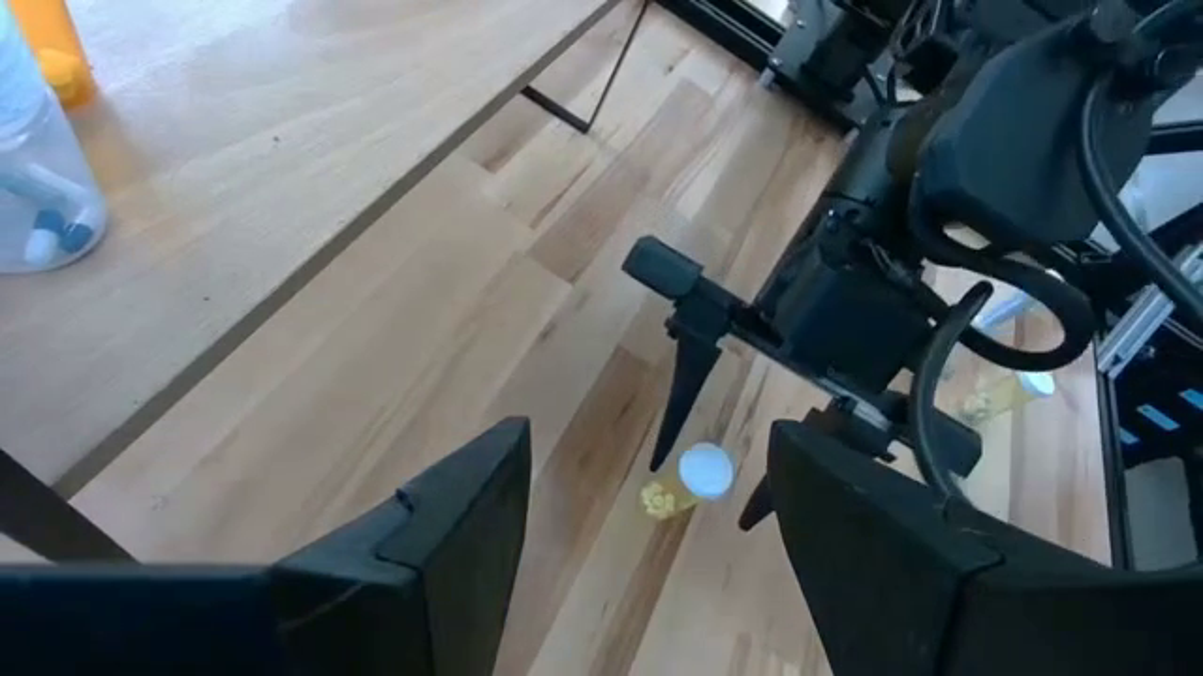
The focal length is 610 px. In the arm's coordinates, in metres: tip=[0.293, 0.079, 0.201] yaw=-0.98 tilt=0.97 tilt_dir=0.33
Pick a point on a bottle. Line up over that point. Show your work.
Bottle: at (51, 199)
Going straight down, the gripper lands at: (464, 627)
Error right in the image ≈ -0.134 m
Error up in the image ≈ 0.063 m
Image right, in the arm's axes = (cos(yaw), sin(yaw)) = (cos(-0.98), sin(-0.98)) = (0.557, -0.830)
Image up, in the arm's axes = (-sin(yaw), cos(yaw)) = (0.830, 0.557)
Move = error right · image right + error up · image up = -0.134 · (0.557, -0.830) + 0.063 · (0.830, 0.557) = (-0.022, 0.146) m
New position = tip + move = (0.293, 0.079) + (-0.022, 0.146) = (0.271, 0.225) m
Distance to move = √((-0.022)² + 0.146²) = 0.148 m
Lined up before the move (within 0.02 m)? 0.148 ≥ 0.02, so no
